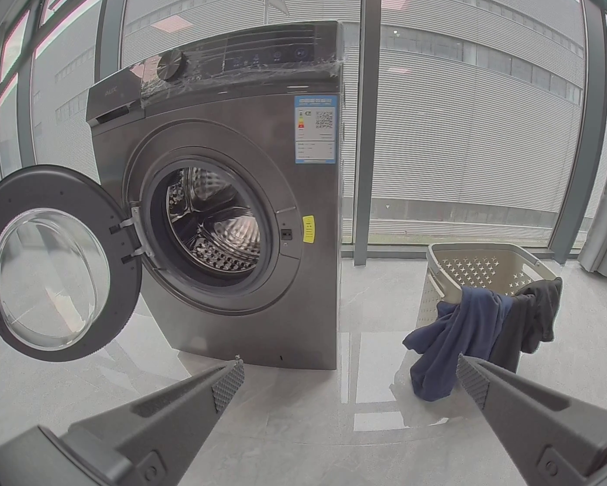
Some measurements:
Input: Compute the norm of the vector from the point at <450, 182> to the point at <253, 141>. Answer in millimetres. No need to be exact. Format: JSON
Output: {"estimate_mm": 1137}
Input: Along the viewing direction, how far away is the point at <427, 142> in millimetres? No need to be exact. Format: JSON
Output: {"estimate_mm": 995}
Input: Which is farther from the spot the photo was taken from, the point at <253, 141> or the point at <192, 357>? Format: JSON
Output: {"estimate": "point at <192, 357>"}
Input: From where this photo was taken, how far away is the point at <450, 182> in millimetres? No need to be exact. Format: JSON
Output: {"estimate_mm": 1060}
